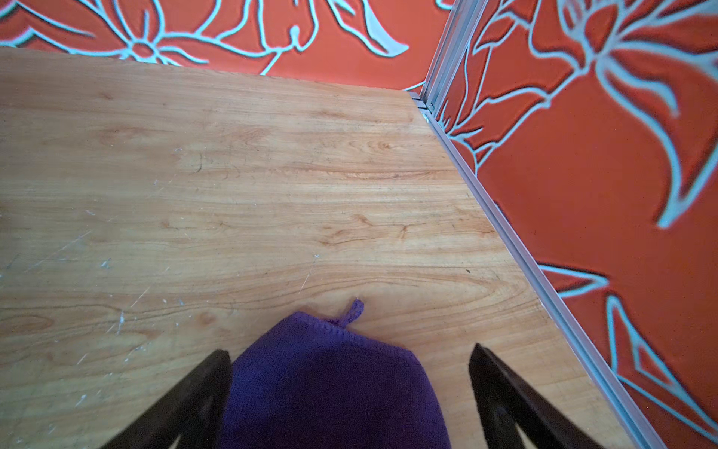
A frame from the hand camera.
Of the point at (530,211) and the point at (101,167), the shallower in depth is the point at (101,167).
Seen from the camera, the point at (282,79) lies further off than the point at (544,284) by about 102 millimeters.
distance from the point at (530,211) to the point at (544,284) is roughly 81 millimeters
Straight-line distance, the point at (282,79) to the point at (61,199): 293 millimeters.
